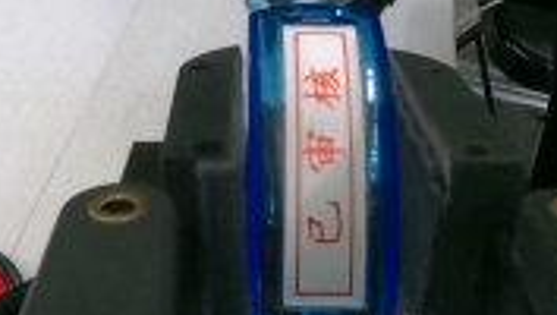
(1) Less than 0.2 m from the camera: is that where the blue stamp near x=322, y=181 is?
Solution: yes
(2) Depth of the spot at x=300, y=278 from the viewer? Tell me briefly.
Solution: It's 0.092 m away.
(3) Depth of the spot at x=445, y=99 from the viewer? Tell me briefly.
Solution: The spot at x=445, y=99 sits about 0.100 m away.
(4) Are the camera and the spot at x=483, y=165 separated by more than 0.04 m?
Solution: yes
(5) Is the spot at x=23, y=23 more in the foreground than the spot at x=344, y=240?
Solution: no
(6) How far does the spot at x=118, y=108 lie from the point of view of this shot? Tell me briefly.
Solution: The depth is 0.356 m.
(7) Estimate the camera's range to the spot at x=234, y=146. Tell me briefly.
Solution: That's 0.087 m.
